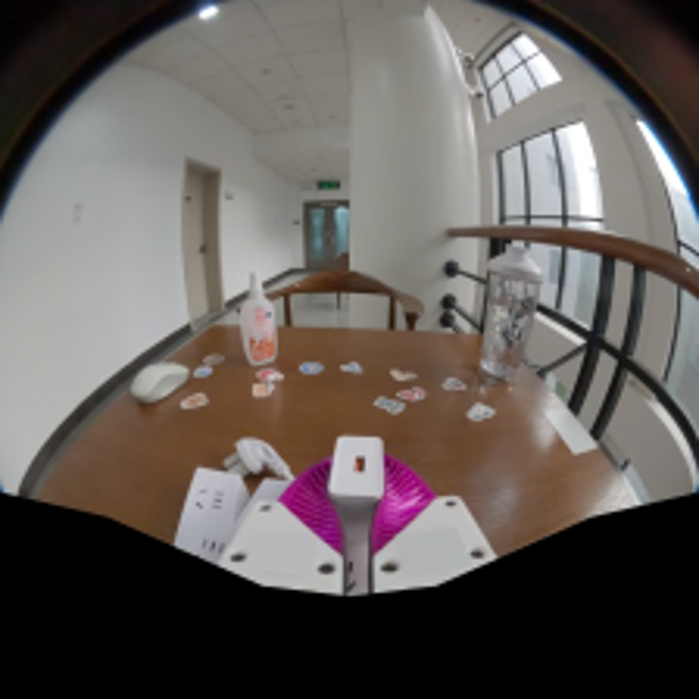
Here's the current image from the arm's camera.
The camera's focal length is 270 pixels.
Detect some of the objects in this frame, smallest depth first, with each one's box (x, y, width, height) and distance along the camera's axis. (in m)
1. white paper: [175, 468, 75, 94], 0.151 m
2. white plug: [225, 437, 68, 44], 0.206 m
3. white computer mouse: [131, 362, 59, 41], 0.308 m
4. small sticker: [465, 403, 31, 18], 0.312 m
5. clear plastic bottle: [481, 243, 62, 138], 0.314 m
6. small sticker: [181, 393, 28, 16], 0.325 m
7. small sticker: [396, 387, 32, 16], 0.357 m
8. small sticker: [253, 384, 22, 15], 0.357 m
9. white spray bottle: [240, 271, 38, 94], 0.392 m
10. small sticker: [256, 368, 28, 16], 0.398 m
11. wooden chair: [265, 268, 159, 63], 1.095 m

